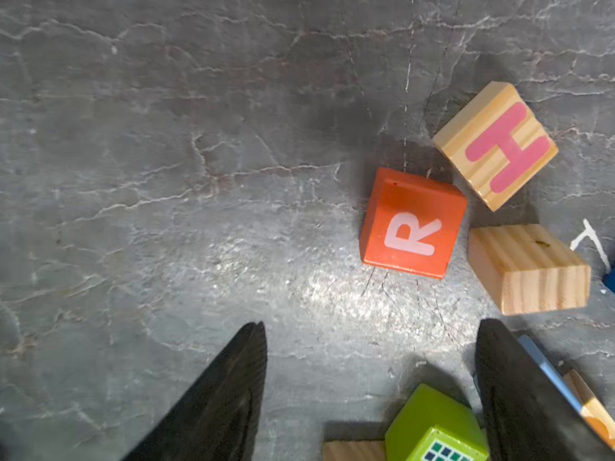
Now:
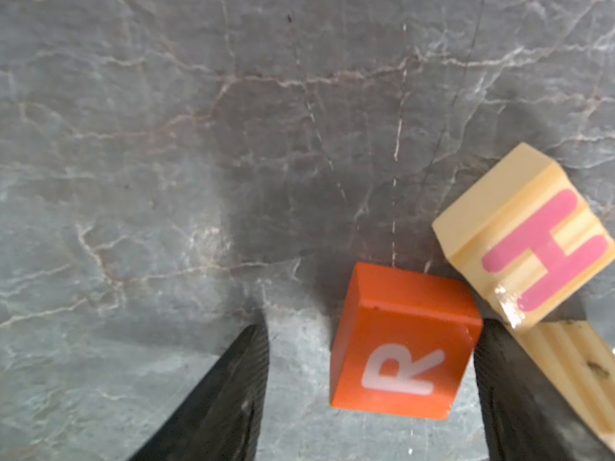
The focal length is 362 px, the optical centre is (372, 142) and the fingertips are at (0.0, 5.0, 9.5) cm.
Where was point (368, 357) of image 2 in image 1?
[389, 222]
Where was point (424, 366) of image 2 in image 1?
[427, 232]
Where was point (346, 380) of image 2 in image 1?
[373, 240]
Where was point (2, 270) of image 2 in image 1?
[137, 165]
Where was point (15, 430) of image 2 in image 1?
[128, 295]
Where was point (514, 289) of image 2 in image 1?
[487, 174]
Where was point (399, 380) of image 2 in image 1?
[410, 242]
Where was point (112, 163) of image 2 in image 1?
[219, 89]
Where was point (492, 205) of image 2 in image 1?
[471, 115]
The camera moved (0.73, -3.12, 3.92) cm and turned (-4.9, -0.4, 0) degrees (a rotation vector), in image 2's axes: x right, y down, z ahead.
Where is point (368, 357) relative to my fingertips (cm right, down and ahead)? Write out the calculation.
In image 1: (389, 222)
Lens distortion: small
Without the rotation = (389, 222) rotated by (4.9, 0.4, 0) degrees = (391, 190)
Shift in y = 190 − 357 = -167 px
Pixels from centre = 190 − 142 = 48 px
Depth = (focal length × move down − pixels from centre × move ahead) / shift = (362 × (-3.12) − 48 × 3.92) / (-167) = (-1129.44 − 188.16) / (-167) = -1317.6 / (-167) = 7.9 cm
Right of the camera ≈ -0.1 cm
Down from the camera ≈ 4.4 cm
From the fingertips = (right, down, depth) − fingertips = (-0.1, 4.4, 7.9) − (0.0, 5.0, 9.5) = (-0.1, -0.6, -1.6) cm
Would the fingertips close on that exact spot? maybe
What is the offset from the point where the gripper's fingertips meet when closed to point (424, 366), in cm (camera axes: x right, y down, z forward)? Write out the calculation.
In image 1: (427, 232)
Lens distortion: small
Without the rotation = (427, 232) rotated by (4.9, 0.4, 0) degrees = (429, 200)
Shift in y = 200 − 366 = -166 px
Pixels from centre = 200 − 142 = 58 px
Depth = (focal length × move down − pixels from centre × move ahead) / shift = (362 × (-3.12) − 58 × 3.92) / (-166) = (-1129.44 − 227.36) / (-166) = -1356.8 / (-166) = 8.2 cm
Right of the camera ≈ 1.2 cm
Down from the camera ≈ 4.8 cm
From the fingertips = (right, down, depth) − fingertips = (1.2, 4.8, 8.2) − (0.0, 5.0, 9.5) = (1.2, -0.2, -1.3) cm
Would the fingertips close on that exact spot? yes
